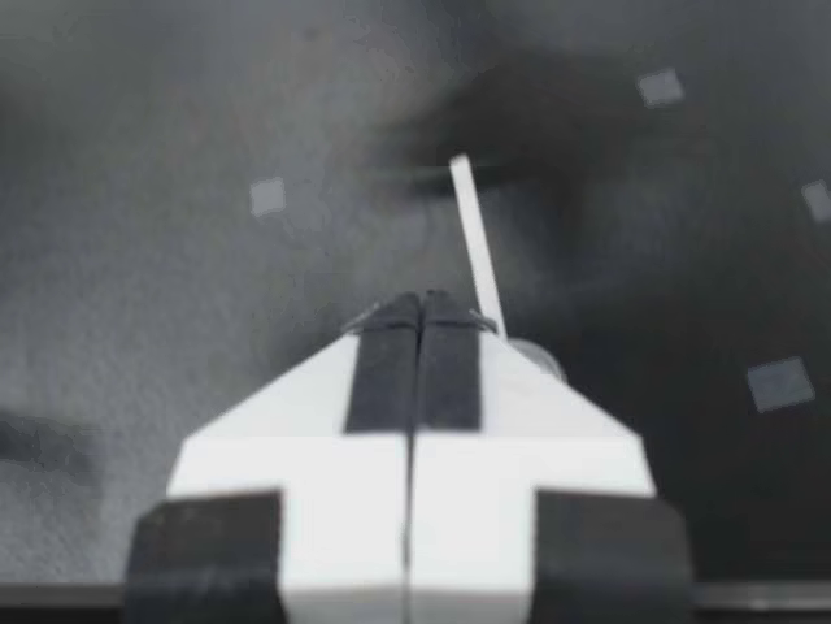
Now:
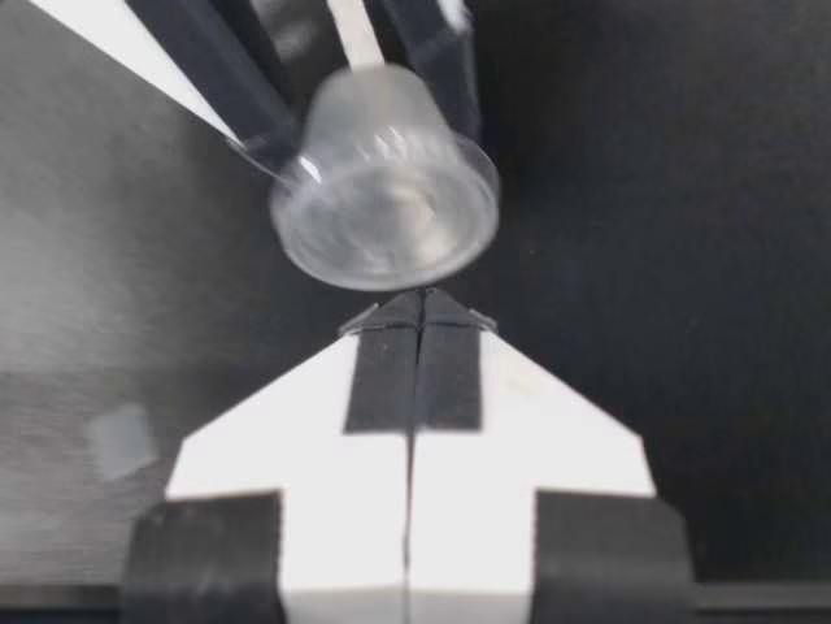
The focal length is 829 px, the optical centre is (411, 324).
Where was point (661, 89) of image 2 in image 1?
[652, 335]
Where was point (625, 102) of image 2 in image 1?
[631, 338]
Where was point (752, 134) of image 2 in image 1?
[698, 368]
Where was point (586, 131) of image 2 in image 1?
[607, 350]
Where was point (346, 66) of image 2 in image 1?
[474, 289]
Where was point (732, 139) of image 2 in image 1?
[687, 369]
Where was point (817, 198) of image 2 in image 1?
[729, 408]
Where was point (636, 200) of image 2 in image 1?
[630, 392]
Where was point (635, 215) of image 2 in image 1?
[628, 400]
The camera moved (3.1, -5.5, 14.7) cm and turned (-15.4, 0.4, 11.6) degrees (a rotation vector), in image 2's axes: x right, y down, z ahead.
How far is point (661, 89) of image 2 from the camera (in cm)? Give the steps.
Same point in image 1: (652, 335)
Lens distortion: small
Without the rotation = (652, 335) rotated by (15.4, -0.4, -11.6) degrees = (630, 58)
Parallax in x = 630 - 661 = -31 px
Pixels from centre = 630 - 411 = 219 px
Depth = (focal length × move right - pixels from centre × move ahead) / parallax = (829 × 3.1 - 219 × 14.7) / (-31) = (2569.9 - 3219.3) / (-31) = -649.4 / (-31) = 20.9 cm
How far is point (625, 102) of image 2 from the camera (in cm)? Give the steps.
Same point in image 1: (631, 338)
Lens distortion: small
Without the rotation = (631, 338) rotated by (15.4, -0.4, -11.6) degrees = (609, 66)
Parallax in y = 66 - 102 = -36 px
Pixels from centre = 66 - 324 = -258 px
Depth = (focal length × move down - pixels from centre × move ahead) / parallax = (829 × (-5.5) - (-258) × 14.7) / (-36) = (-4559.5 - (-3792.6)) / (-36) = -766.9 / (-36) = 21.3 cm
